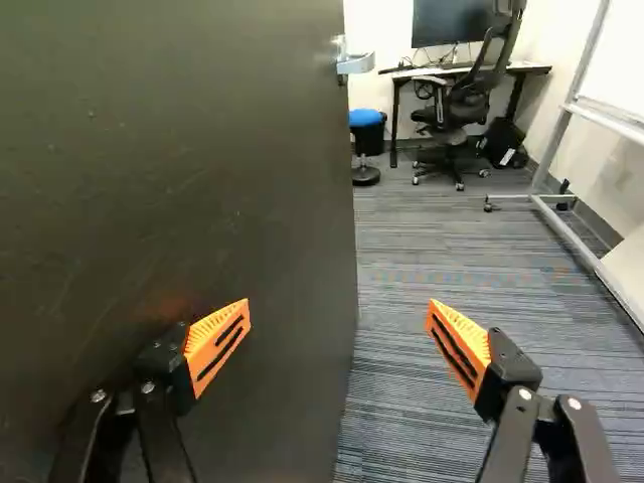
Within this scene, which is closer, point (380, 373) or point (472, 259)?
point (380, 373)

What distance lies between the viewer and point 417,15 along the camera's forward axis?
6.625ft

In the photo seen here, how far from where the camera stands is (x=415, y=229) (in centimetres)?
166.7

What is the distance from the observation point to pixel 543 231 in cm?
151.0

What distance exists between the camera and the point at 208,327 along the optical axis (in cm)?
14.3

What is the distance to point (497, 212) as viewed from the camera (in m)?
1.711

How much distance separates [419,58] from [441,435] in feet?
9.852

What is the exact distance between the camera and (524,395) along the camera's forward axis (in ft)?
0.329

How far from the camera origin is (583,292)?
3.762ft

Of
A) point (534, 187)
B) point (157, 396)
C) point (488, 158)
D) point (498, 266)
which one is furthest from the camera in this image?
point (488, 158)

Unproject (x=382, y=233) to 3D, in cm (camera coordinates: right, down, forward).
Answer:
(36.4, -12.7, 167.0)

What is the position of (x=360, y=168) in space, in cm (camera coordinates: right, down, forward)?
(29.0, -81.0, 231.4)

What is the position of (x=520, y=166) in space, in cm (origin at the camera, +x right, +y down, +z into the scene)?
(176.2, -79.3, 219.0)

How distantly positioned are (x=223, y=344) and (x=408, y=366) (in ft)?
3.292

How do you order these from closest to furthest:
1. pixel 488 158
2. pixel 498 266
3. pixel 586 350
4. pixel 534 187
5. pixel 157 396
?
pixel 157 396
pixel 586 350
pixel 498 266
pixel 534 187
pixel 488 158

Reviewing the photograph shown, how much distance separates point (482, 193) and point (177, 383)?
230.2cm

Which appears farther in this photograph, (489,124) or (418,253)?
(489,124)

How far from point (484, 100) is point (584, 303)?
5.059 feet

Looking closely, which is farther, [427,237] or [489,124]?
[489,124]

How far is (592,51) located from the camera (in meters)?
1.104

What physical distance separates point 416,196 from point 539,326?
4.167 ft

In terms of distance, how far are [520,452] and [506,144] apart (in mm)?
2826

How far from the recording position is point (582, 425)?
0.283ft
